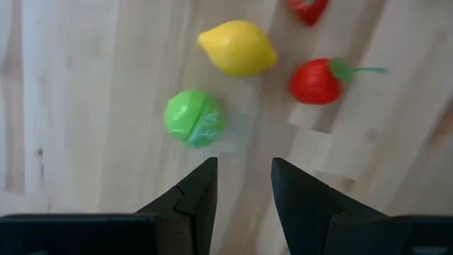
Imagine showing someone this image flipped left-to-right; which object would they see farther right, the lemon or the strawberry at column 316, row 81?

The lemon

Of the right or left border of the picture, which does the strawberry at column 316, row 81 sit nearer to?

Right

